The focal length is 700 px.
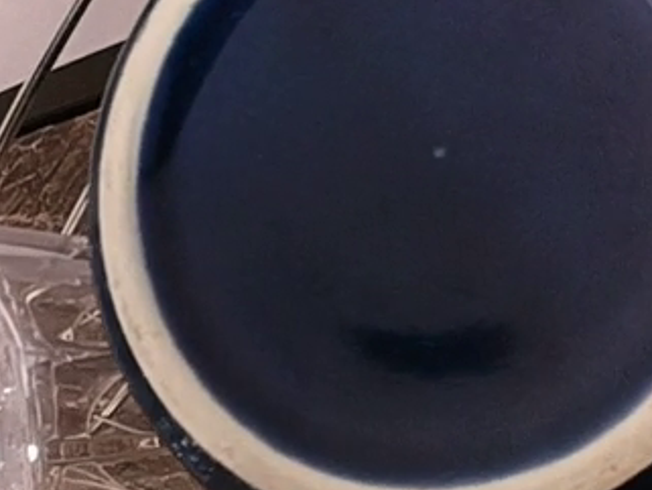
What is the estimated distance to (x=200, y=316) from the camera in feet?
0.258

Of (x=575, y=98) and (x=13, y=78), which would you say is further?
(x=13, y=78)

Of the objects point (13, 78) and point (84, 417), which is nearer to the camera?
point (84, 417)

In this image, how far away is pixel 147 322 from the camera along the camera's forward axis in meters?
0.080

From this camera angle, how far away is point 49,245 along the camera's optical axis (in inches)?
3.69

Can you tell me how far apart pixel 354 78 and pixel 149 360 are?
0.134 feet

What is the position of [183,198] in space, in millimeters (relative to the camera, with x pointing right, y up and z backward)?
(-17, 6, -82)

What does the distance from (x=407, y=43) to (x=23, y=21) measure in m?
0.201

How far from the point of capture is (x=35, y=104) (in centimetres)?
24.8

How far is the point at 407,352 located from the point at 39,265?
0.051 metres

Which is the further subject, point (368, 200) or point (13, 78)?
point (13, 78)

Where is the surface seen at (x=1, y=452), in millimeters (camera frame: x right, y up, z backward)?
(-40, -26, -77)

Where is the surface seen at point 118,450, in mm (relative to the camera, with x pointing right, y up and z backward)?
(-28, -28, -89)

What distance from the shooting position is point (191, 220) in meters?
0.082

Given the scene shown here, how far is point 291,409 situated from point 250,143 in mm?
32

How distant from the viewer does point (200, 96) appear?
0.275 feet

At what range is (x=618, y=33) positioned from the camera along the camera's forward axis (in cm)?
6.9

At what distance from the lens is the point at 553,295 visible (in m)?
0.070

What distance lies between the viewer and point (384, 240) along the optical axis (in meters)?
0.078

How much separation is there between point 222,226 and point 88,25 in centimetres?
18.4
